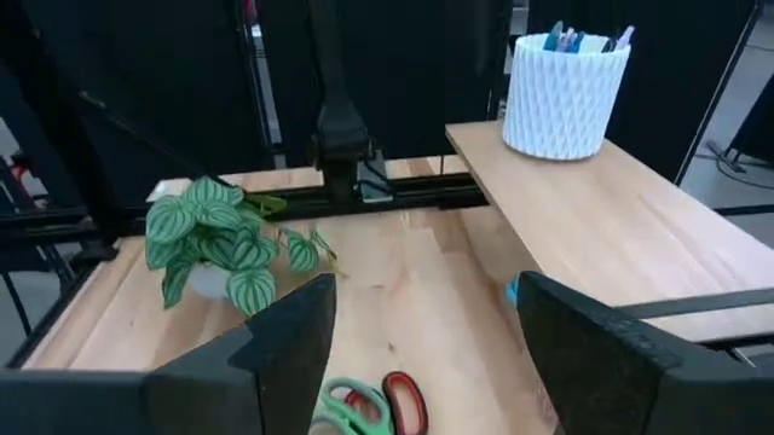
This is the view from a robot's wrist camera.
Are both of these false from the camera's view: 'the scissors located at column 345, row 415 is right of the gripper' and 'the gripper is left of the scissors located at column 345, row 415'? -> yes
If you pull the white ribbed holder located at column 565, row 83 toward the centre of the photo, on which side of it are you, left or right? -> left
